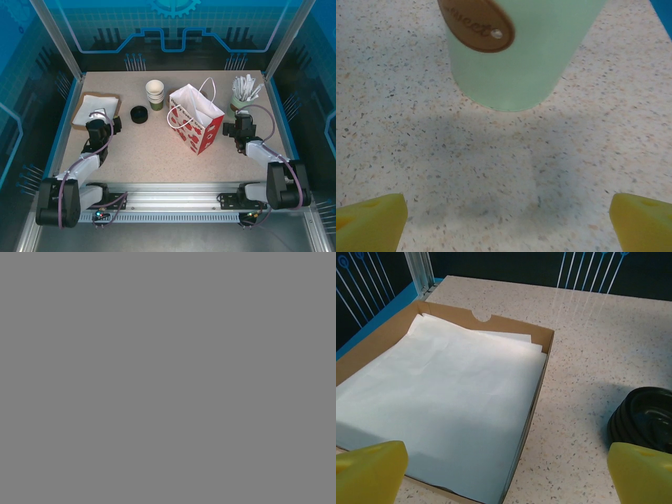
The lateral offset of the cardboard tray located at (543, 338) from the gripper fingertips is 4.8 centimetres right.
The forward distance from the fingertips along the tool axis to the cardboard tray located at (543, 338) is 20.3 centimetres.
